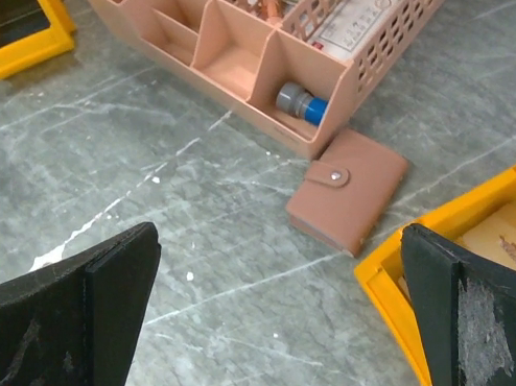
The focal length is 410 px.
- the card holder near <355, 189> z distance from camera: 38 cm
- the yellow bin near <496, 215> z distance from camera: 36 cm
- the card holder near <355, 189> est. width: 8 cm
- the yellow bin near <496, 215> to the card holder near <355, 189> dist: 13 cm
